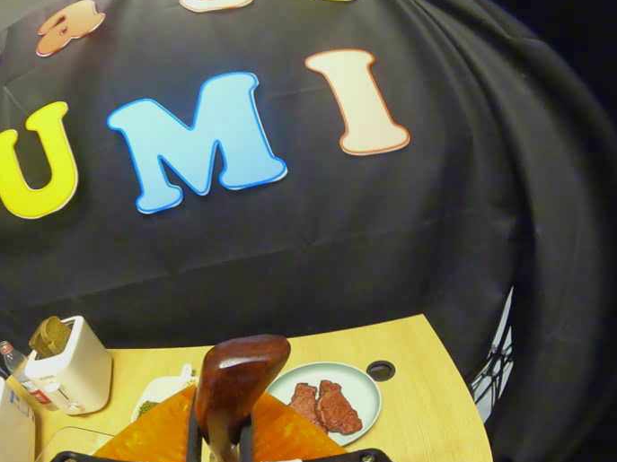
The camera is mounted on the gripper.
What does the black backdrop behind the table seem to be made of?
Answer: It seems to be made of fabric.
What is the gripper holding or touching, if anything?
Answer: A glossy dark brown object
Say which is more distant from the camera: the spot @ (76, 368) or the spot @ (233, 386).
Answer: the spot @ (76, 368)
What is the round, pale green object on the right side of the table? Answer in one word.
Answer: Plate
